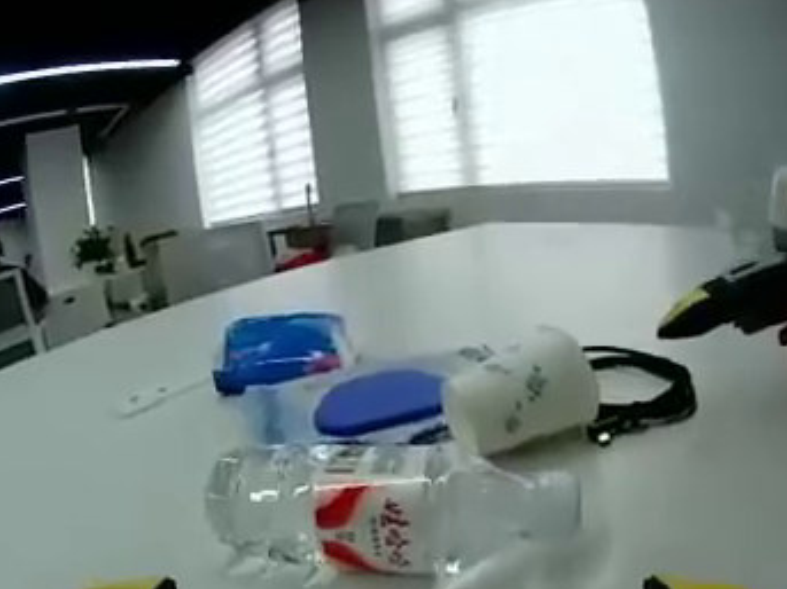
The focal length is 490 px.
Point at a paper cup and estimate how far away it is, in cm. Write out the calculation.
Location: (535, 390)
Edges: (495, 353), (541, 437)
Apparent size = √((541 - 495)² + (437 - 353)²) = 96 px
Real size ≈ 6.0 cm
Depth = focal length × real size / apparent size = 490 × 6.0 / 96 = 30.6 cm
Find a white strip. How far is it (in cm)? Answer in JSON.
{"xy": [67, 69], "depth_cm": 277.4}
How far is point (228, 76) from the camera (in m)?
3.56
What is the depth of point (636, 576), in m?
0.19
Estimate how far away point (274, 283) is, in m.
1.12
